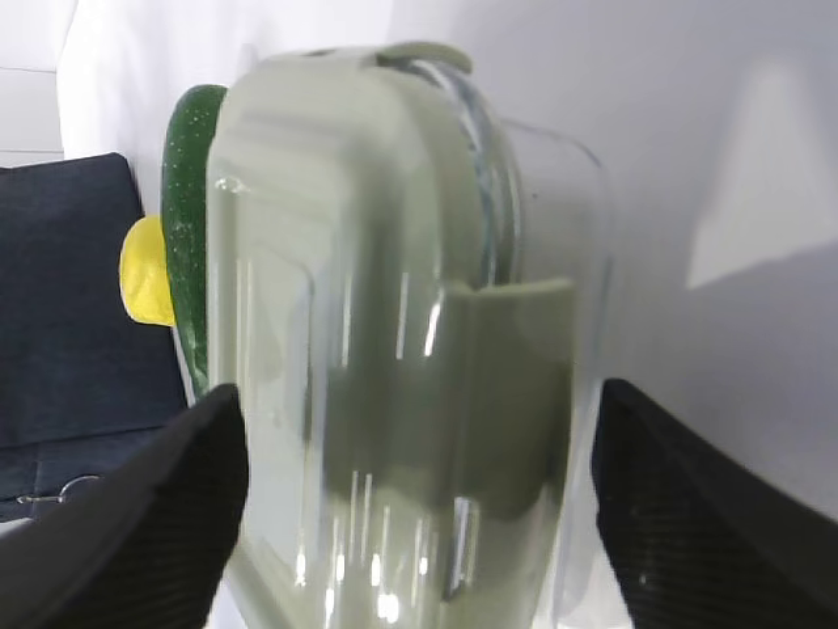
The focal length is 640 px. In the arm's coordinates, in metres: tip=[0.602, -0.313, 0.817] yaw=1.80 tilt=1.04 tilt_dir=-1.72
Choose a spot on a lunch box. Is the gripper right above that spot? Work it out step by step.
Lunch box: at (394, 368)
Where the gripper would land: (416, 425)
Offset right in the image ~ 0.016 m (measured in the arm's xy plane; from this camera angle, the point appears left of the landing spot)
Offset up in the image ~ 0.017 m
Image right, in the arm's axes = (cos(yaw), sin(yaw)) = (cos(1.80), sin(1.80)) = (-0.227, 0.974)
Image up, in the arm's axes = (-sin(yaw), cos(yaw)) = (-0.974, -0.227)
Move = offset right * image right + offset up * image up = 0.016 * (-0.227, 0.974) + 0.017 * (-0.974, -0.227) = (-0.020, 0.012) m
Target = tip + move = (0.602, -0.313) + (-0.020, 0.012) = (0.582, -0.301) m
Distance to move = sqrt((-0.020)**2 + 0.012**2) = 0.023 m
Lined up (within 0.02 m)? 0.023 >= 0.02, so no
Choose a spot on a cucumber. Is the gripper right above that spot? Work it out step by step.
Cucumber: at (190, 197)
Where the gripper would land: (416, 425)
Offset right in the image ~ -0.168 m
Offset up in the image ~ 0.049 m
Image right, in the arm's axes = (cos(yaw), sin(yaw)) = (cos(1.80), sin(1.80)) = (-0.227, 0.974)
Image up, in the arm's axes = (-sin(yaw), cos(yaw)) = (-0.974, -0.227)
Move = offset right * image right + offset up * image up = -0.168 * (-0.227, 0.974) + 0.049 * (-0.974, -0.227) = (-0.010, -0.175) m
Target = tip + move = (0.602, -0.313) + (-0.010, -0.175) = (0.592, -0.488) m
Distance to move = sqrt((-0.010)**2 + (-0.175)**2) = 0.175 m
Lined up (within 0.02 m)? 0.175 >= 0.02, so no
